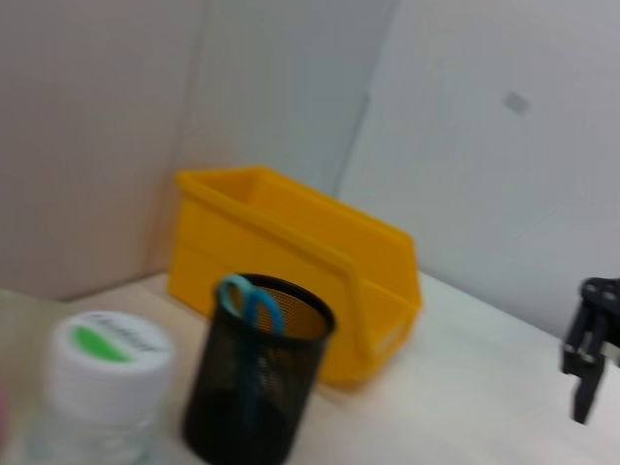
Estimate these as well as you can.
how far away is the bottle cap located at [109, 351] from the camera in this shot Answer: approx. 15.9 centimeters
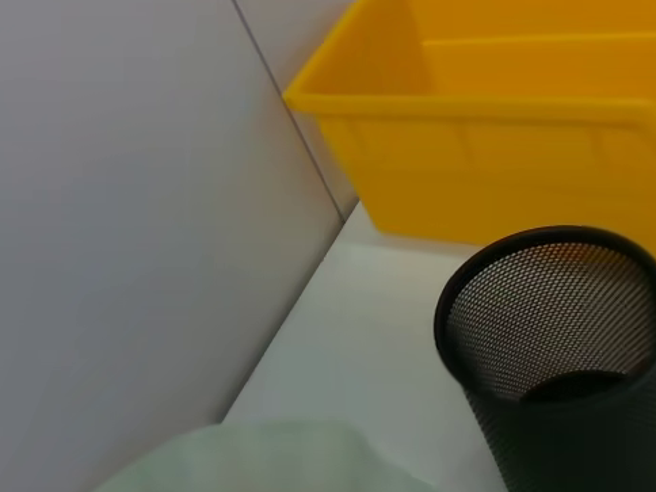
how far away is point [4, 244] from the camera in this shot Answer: approx. 33.7 centimeters
